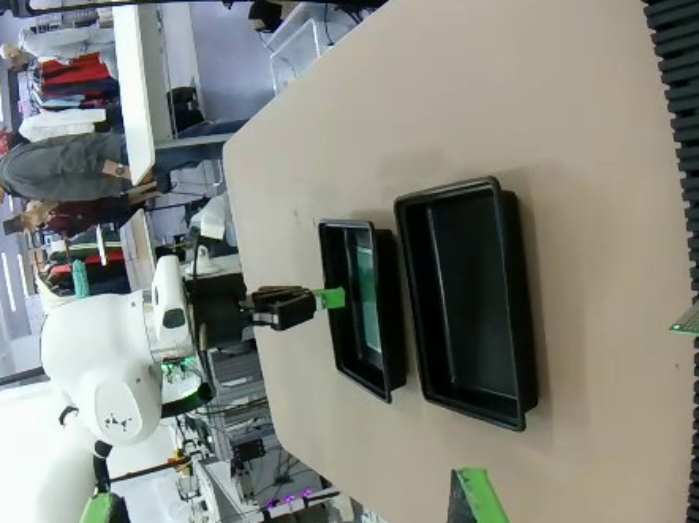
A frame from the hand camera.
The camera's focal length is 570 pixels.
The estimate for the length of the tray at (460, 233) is nineteen centimetres.
